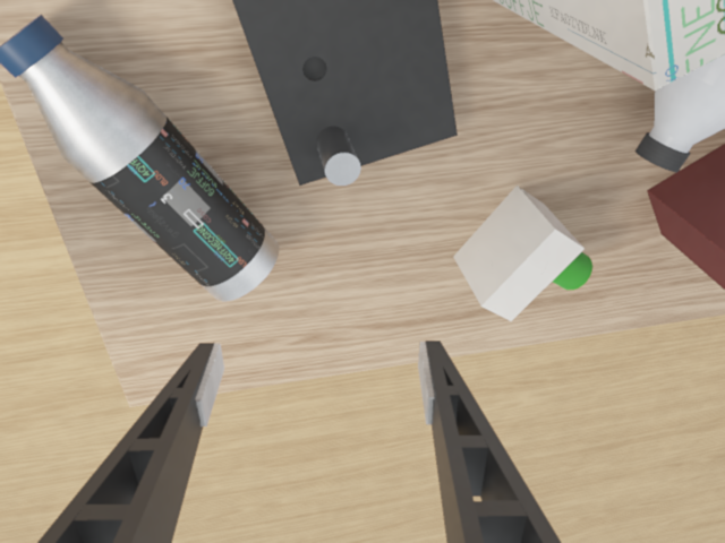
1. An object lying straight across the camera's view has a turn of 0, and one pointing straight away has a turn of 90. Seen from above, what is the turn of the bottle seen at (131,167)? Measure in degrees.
60
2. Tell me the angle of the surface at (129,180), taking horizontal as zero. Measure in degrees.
1
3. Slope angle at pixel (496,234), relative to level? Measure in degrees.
90
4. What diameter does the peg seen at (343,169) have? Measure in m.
0.02
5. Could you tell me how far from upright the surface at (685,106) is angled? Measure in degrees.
32
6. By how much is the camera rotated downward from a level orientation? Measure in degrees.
52
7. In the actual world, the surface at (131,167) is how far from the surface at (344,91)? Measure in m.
0.12
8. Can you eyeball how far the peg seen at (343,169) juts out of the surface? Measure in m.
0.04
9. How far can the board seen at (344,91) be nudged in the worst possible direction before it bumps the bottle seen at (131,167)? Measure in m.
0.03
